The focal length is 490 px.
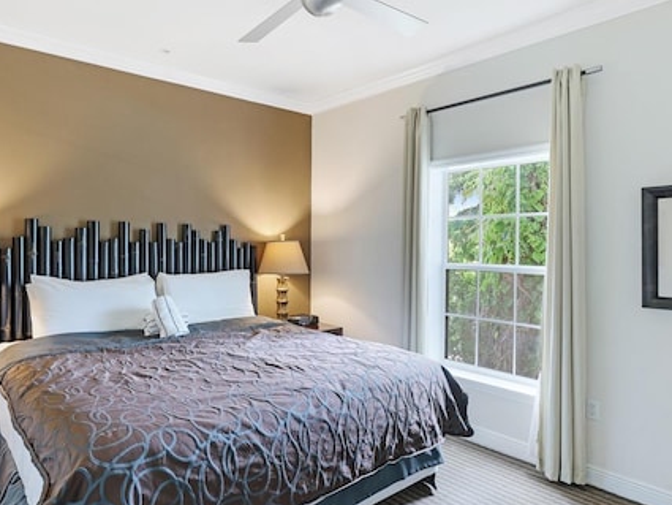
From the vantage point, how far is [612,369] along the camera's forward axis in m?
2.94

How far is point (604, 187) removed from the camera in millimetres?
2981

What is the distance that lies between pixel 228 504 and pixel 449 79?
3249 mm

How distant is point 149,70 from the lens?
3.70m

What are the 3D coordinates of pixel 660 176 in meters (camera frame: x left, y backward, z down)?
(-1.75, -2.77, -0.41)

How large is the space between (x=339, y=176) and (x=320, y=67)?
109 centimetres

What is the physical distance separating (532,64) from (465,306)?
176 centimetres

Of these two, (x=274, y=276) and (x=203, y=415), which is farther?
(x=274, y=276)

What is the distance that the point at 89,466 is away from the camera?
142 cm

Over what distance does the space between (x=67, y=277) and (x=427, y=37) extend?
2985 millimetres

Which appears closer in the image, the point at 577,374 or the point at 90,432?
the point at 90,432

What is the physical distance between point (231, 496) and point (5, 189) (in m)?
2.63

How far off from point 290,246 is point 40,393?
2.59 m

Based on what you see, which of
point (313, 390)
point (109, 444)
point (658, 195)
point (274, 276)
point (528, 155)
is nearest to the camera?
point (109, 444)

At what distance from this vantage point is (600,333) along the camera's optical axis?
2.99 metres

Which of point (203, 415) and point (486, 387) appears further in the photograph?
point (486, 387)

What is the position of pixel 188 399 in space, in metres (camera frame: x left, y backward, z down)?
(0.59, -1.91, 0.59)

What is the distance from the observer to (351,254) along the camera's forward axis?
449cm

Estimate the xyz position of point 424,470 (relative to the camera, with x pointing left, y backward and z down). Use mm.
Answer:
(-485, -2758, 1214)

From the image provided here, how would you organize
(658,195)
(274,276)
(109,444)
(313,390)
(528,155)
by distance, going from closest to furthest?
(109,444) < (313,390) < (658,195) < (528,155) < (274,276)

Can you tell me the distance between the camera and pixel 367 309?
435 cm

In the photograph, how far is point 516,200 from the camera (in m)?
3.52

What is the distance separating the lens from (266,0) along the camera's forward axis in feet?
9.10
